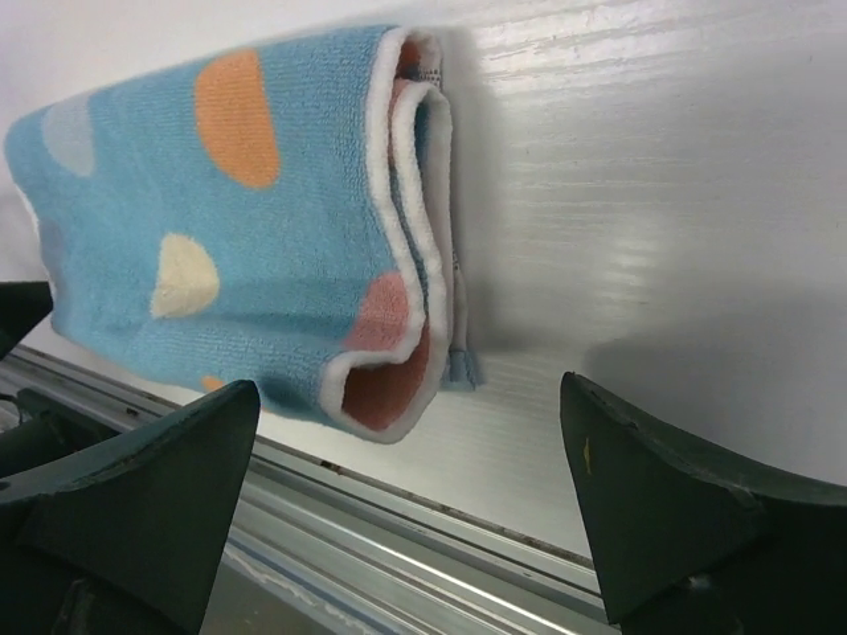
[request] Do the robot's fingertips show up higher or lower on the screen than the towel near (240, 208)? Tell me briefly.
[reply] In the frame, the robot's fingertips appear lower than the towel near (240, 208).
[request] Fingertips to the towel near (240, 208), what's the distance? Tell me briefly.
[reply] Distance from the fingertips to the towel near (240, 208): 9.4 cm.
